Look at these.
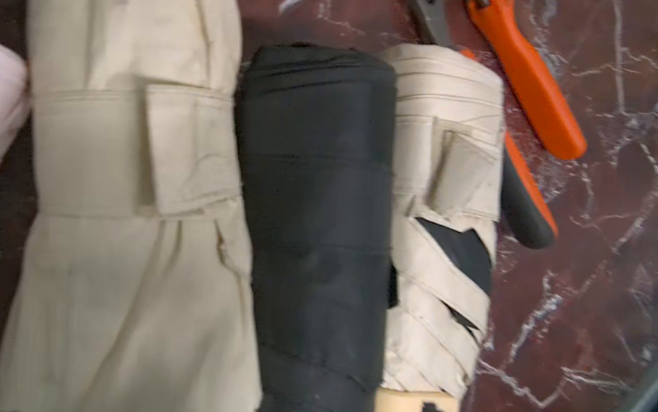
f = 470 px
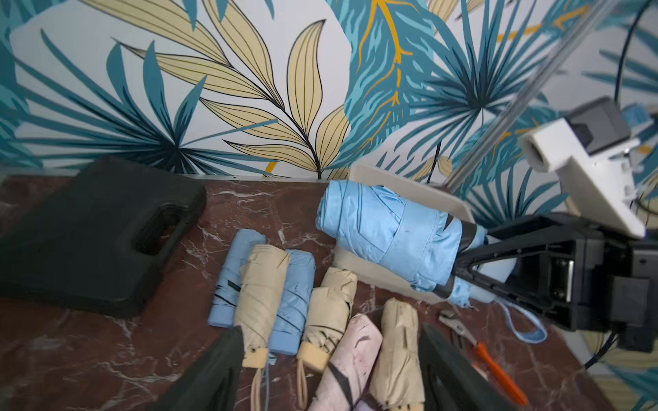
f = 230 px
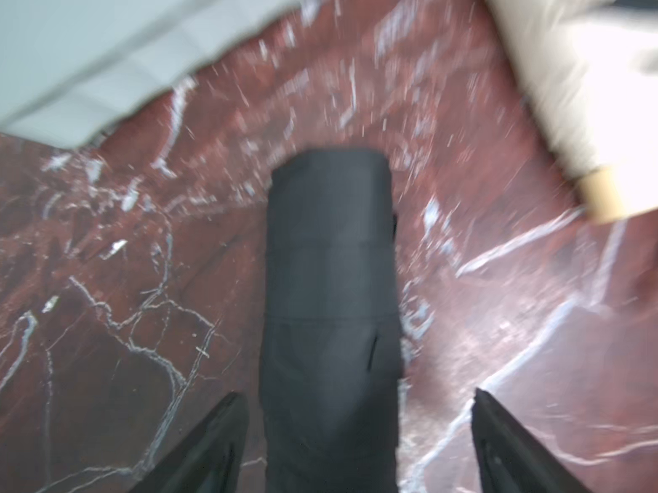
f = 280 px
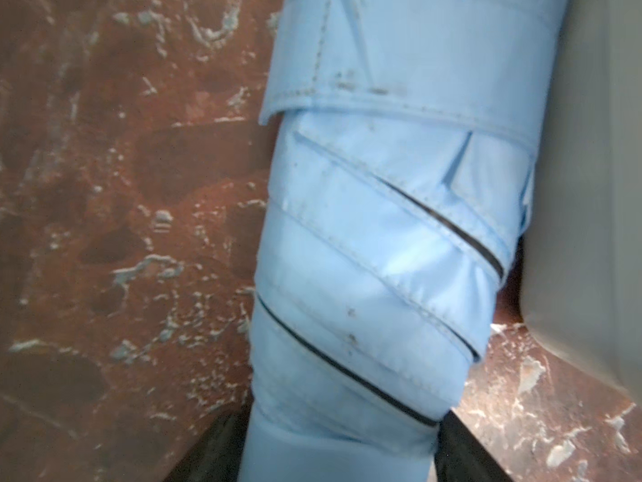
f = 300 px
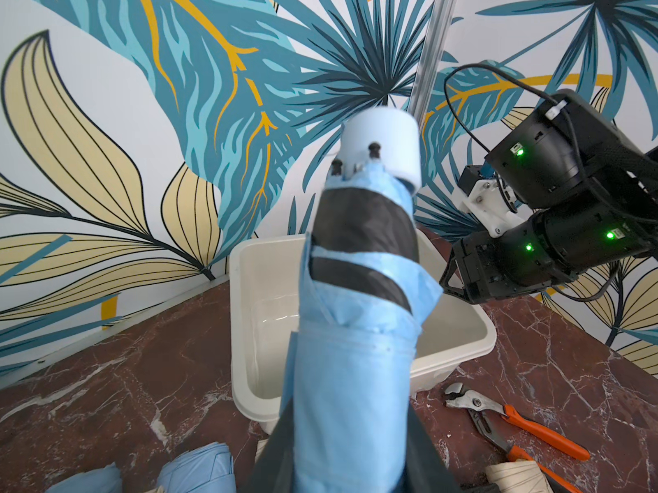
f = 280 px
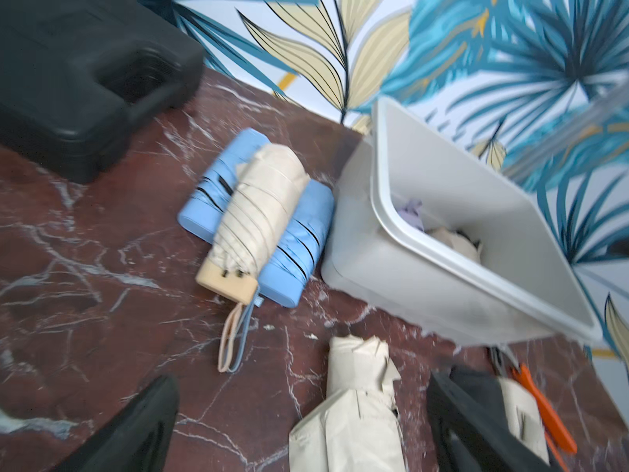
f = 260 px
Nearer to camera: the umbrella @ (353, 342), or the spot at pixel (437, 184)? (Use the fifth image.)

the umbrella @ (353, 342)

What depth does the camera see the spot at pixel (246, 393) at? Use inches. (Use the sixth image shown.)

9.1 inches

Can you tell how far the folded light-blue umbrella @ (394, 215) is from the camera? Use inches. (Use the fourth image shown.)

2.5 inches

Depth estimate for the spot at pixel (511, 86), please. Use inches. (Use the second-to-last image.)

20.6 inches

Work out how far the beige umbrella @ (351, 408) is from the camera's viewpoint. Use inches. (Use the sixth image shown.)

9.2 inches

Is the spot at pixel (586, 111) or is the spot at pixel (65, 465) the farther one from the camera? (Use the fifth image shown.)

the spot at pixel (65, 465)

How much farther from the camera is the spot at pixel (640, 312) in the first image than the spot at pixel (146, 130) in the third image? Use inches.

7.8 inches

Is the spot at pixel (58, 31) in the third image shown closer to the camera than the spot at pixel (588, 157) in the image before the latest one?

yep

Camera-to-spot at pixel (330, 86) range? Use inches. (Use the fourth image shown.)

2.6 inches

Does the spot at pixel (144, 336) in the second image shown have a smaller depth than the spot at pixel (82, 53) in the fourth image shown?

nope

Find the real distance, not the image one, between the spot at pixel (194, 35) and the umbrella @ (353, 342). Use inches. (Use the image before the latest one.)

16.3 inches

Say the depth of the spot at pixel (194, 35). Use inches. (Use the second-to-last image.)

13.4 inches

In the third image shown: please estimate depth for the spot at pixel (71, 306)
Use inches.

7.2 inches

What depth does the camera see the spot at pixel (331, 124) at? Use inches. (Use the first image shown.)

6.6 inches

